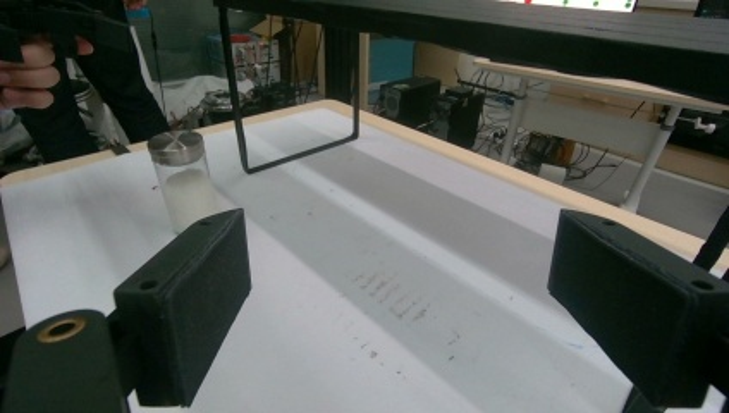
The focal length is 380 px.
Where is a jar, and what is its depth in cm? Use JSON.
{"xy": [181, 179], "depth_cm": 32.0}
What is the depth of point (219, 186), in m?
0.434
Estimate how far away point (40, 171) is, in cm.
44.9
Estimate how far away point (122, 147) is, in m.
0.520
